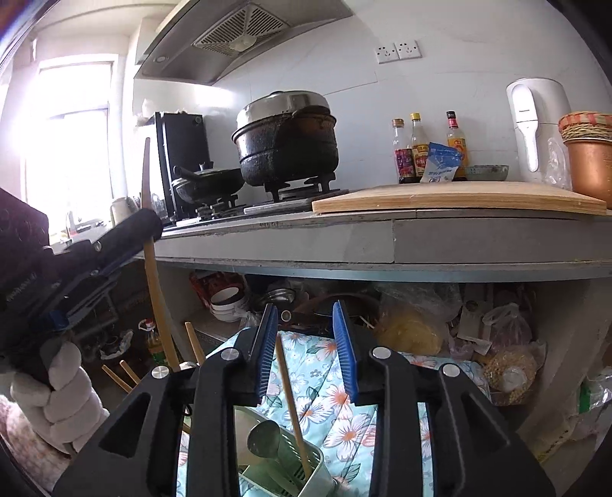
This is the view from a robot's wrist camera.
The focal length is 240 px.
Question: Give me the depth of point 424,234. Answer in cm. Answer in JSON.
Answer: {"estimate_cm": 25.9}

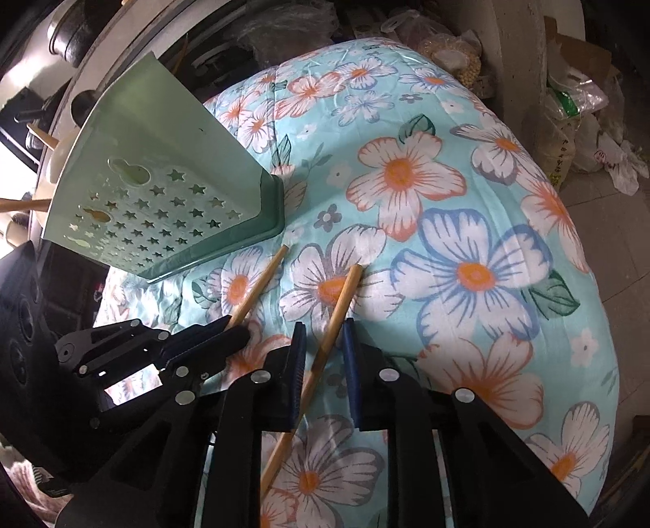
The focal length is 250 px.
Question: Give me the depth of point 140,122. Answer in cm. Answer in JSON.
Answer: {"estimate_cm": 7.3}

